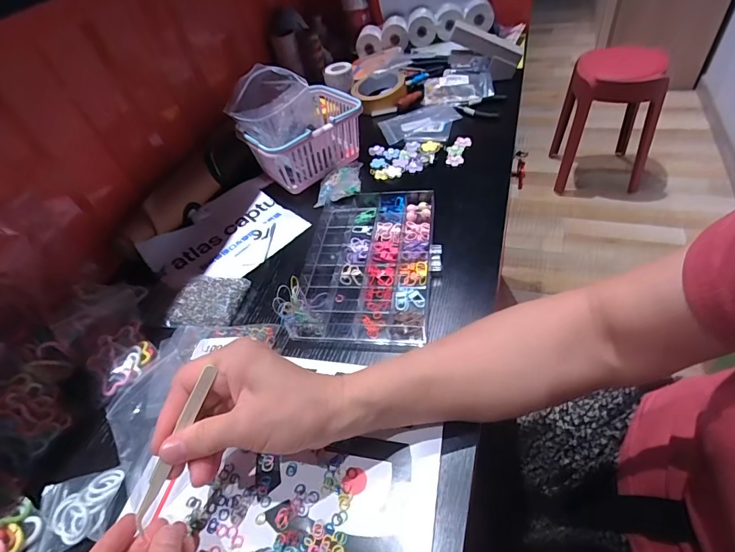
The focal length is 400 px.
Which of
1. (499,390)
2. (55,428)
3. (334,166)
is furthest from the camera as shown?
(334,166)

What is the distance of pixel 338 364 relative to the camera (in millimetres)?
374

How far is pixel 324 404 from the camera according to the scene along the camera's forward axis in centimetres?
26.6

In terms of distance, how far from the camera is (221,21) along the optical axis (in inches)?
31.37

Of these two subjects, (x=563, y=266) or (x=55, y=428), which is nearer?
(x=55, y=428)

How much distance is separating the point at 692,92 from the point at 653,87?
0.610 m

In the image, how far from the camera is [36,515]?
1.035 ft

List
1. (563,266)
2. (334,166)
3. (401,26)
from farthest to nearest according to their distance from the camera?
(563,266), (401,26), (334,166)

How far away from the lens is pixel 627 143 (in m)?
1.535

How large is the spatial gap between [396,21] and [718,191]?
4.249 ft

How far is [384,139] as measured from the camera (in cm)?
62.8

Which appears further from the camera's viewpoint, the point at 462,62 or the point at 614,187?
the point at 614,187

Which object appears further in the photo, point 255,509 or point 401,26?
point 401,26

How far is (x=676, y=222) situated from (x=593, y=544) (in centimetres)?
123.2

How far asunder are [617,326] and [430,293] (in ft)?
0.553

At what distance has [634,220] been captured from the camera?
1.345m

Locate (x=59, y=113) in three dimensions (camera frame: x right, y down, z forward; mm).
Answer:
(-347, -182, 446)

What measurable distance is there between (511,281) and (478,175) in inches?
33.10

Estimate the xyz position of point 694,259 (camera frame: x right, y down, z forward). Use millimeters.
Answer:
(211, -11, 255)

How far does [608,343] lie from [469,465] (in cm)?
14.0

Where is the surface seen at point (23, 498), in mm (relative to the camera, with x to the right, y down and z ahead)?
(-278, 180, 320)

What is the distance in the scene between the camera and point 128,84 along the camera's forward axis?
1.745 feet

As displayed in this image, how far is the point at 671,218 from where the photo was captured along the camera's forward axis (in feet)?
4.291
